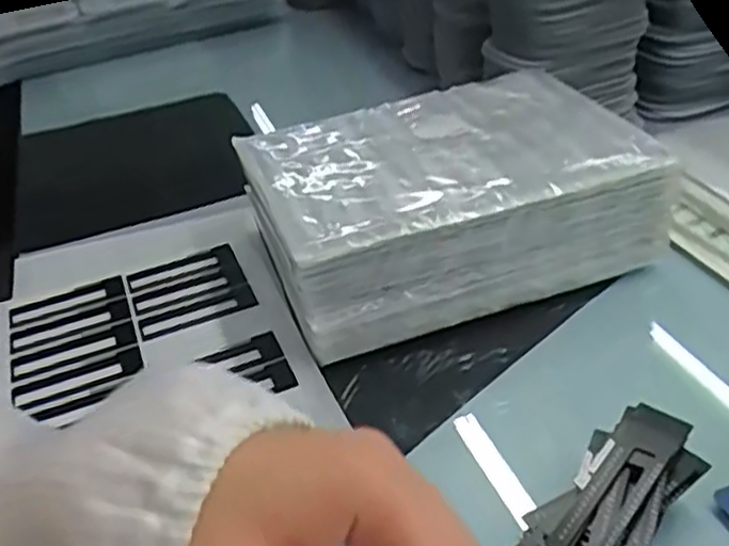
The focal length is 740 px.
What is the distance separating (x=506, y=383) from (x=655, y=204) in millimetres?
157

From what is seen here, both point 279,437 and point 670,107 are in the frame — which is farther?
point 670,107

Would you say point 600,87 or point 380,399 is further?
point 600,87

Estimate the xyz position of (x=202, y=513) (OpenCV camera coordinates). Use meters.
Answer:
(-0.041, 0.060, 0.186)

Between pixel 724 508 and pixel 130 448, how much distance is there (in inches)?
12.58

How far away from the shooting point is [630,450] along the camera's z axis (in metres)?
0.369

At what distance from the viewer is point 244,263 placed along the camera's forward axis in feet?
1.806

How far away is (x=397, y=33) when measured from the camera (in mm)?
956

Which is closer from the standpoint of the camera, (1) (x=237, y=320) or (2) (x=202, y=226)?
(1) (x=237, y=320)

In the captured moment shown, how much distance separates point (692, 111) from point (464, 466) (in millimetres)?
483

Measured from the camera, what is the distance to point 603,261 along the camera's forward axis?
1.707 feet

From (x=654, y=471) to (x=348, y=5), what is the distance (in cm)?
89.1

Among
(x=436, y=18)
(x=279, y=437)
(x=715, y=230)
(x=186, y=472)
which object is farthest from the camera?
(x=436, y=18)

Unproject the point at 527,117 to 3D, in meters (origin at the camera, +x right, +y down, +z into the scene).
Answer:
(0.122, -0.116, 0.555)

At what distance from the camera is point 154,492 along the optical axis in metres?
0.189

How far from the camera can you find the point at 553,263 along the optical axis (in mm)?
509

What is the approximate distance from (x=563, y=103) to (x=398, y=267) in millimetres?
203

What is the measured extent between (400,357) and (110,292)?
0.239m

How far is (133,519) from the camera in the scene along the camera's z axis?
0.185 meters

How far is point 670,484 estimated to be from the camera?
36.3 centimetres

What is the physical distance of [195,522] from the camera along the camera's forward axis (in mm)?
184

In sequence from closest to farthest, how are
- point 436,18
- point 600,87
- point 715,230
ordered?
1. point 715,230
2. point 600,87
3. point 436,18

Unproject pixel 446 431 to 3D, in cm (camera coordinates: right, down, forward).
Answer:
(4.9, 9.5, 44.6)
